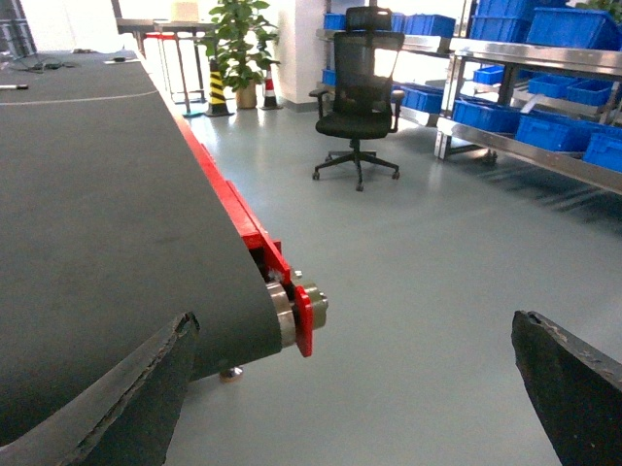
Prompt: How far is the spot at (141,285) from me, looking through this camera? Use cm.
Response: The spot at (141,285) sits about 48.0 centimetres away.

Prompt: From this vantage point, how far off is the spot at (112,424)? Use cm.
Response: The camera is 6.5 centimetres from the spot at (112,424).

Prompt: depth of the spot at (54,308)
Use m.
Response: Estimated at 0.442 metres.

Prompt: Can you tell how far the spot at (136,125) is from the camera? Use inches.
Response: 43.9 inches.

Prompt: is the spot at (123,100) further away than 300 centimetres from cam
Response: no

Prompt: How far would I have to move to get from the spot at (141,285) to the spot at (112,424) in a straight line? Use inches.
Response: 17.9 inches

